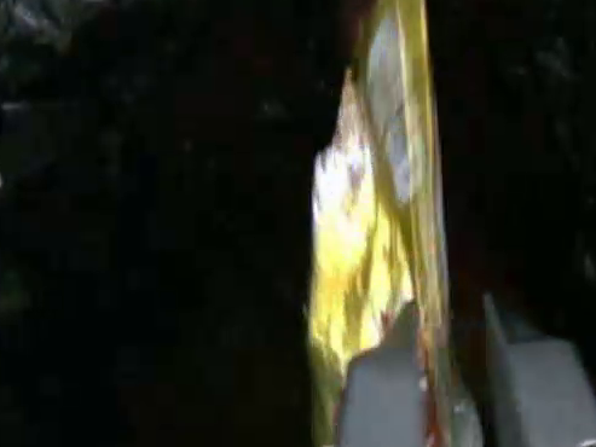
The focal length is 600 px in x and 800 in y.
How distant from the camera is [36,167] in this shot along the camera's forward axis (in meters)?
0.181

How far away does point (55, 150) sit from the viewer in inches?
7.22

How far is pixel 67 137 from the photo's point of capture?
0.185 meters

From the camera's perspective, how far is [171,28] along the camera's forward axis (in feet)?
0.587

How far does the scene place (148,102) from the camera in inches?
7.49

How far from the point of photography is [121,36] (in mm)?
178

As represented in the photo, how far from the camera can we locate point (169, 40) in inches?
7.11

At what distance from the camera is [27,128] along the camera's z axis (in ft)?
0.582

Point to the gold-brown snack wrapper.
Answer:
(380,209)
